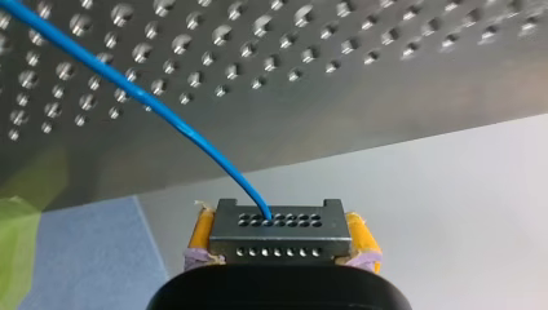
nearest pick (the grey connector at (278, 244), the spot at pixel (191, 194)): The grey connector at (278, 244)
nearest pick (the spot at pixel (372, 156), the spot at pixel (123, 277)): The spot at pixel (372, 156)
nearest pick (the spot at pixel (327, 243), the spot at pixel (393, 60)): The spot at pixel (327, 243)
